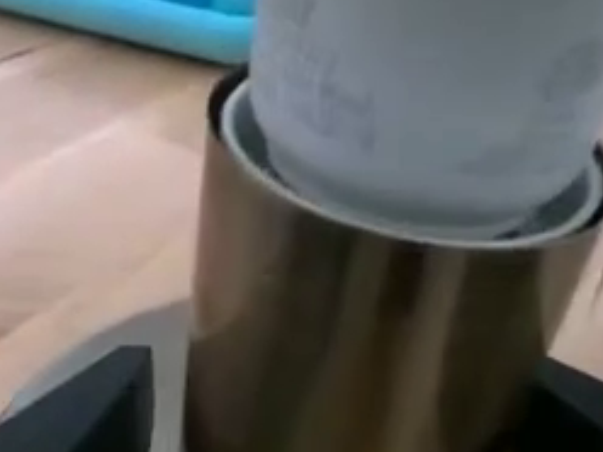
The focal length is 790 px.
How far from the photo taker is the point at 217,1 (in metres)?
0.259

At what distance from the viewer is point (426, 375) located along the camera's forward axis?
79mm

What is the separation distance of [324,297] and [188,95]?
0.615 feet

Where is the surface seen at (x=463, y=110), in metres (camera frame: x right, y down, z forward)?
(0.013, -0.009, 0.064)

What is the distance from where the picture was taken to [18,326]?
15.5 cm

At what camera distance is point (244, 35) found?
0.255m

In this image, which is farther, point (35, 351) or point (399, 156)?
point (35, 351)

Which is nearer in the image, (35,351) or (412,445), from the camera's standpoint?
(412,445)

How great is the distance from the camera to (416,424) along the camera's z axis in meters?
0.083

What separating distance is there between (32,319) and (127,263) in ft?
0.089

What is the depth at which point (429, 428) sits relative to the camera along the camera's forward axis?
0.276ft

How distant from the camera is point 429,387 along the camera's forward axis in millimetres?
80

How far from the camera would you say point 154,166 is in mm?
214

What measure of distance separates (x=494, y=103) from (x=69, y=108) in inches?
7.64

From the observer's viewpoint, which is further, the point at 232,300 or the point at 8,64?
the point at 8,64

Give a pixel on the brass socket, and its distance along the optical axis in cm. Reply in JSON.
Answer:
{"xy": [382, 416], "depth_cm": 8.2}

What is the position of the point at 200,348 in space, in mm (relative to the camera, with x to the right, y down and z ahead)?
(-12, 15, 92)
